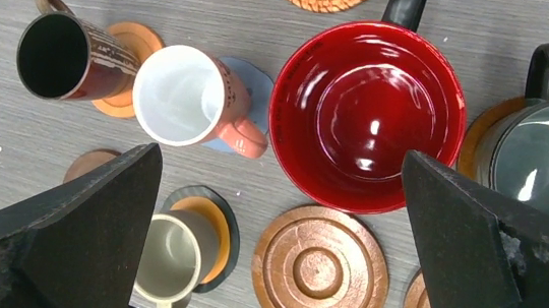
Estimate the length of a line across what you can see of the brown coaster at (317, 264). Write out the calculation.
Actual span ≈ 10.8 cm
Opposite edges: (254, 254), (385, 298)
Apparent span = √((385 − 254)² + (298 − 254)²) = 138 px
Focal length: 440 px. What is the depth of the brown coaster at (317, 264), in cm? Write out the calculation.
Distance = focal length × actual span / apparent span = 440 × 10.8 / 138 = 34.4 cm
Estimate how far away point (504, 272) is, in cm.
8.0
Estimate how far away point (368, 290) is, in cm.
33.7
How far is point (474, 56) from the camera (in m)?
0.34
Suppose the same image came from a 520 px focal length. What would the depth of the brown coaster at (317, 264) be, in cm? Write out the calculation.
Distance = focal length × actual span / apparent span = 520 × 10.8 / 138 = 40.7 cm
